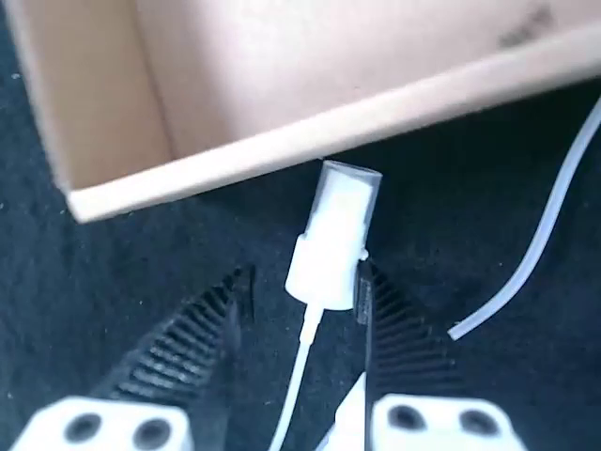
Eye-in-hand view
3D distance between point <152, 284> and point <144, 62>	8.2 cm.
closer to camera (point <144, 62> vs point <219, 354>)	Point <219, 354>.
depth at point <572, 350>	13.0 cm.
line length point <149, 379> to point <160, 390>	0.4 cm.
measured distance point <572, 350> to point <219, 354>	10.8 cm.
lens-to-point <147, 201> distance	10.1 cm.
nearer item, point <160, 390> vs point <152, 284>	Point <160, 390>.
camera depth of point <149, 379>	8.8 cm.
